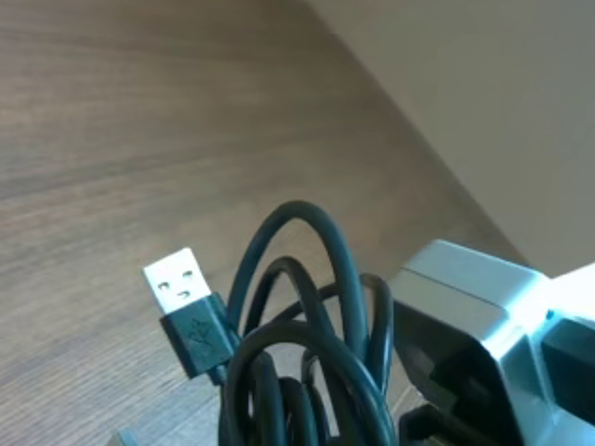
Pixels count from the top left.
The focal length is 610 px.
pixel (25, 251) camera distance - 0.372 meters.
depth order pixel (552, 83) vs pixel (232, 206) - farther - Pixel (552, 83).
distant one of pixel (151, 98), pixel (347, 12) - Pixel (347, 12).
3D dist pixel (488, 85) to pixel (552, 83) - 0.089 meters.
pixel (364, 83) camera range - 0.896 meters.
distance from camera to pixel (488, 85) - 0.861 meters.
